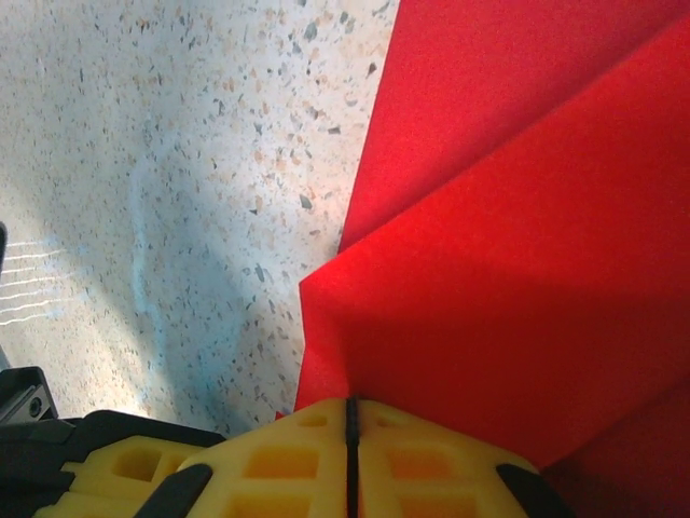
Which one is closer up, the paper at [518, 248] or the spot at [13, 194]?
Answer:
the paper at [518, 248]
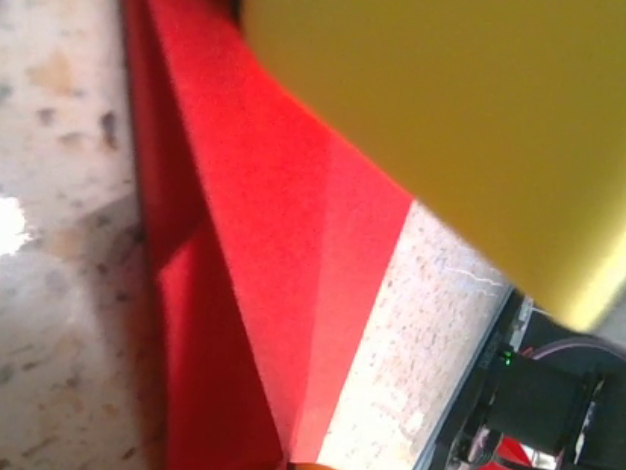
Which one is closer up, the spot at [466, 314] or the spot at [141, 452]?
Answer:
the spot at [141, 452]
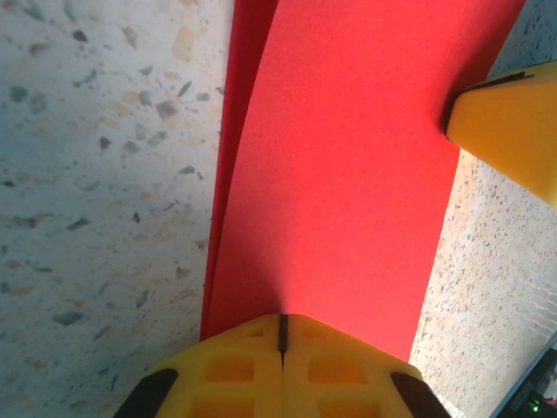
Which one is closer up, the bench at [97, 174] or the spot at [515, 123]?
Answer:
the bench at [97, 174]
